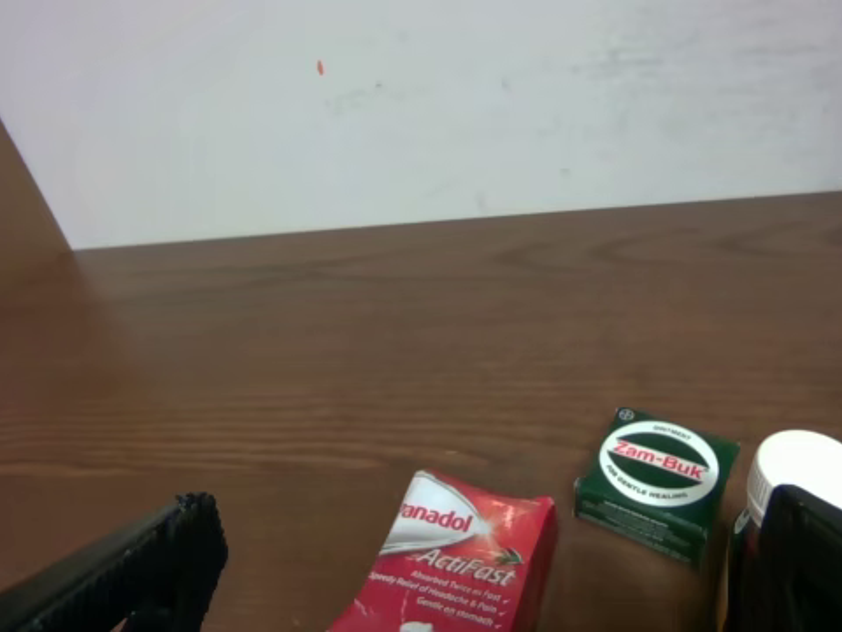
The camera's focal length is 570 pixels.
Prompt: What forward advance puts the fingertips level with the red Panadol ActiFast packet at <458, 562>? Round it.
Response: around 4in

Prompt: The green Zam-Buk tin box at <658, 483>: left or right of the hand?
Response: right

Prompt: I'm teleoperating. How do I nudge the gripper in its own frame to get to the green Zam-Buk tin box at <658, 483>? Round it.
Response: right: 3in / down: 5in / forward: 5in

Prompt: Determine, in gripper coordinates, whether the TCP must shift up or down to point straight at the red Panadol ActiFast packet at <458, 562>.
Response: down

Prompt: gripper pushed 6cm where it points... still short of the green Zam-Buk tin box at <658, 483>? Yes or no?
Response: yes

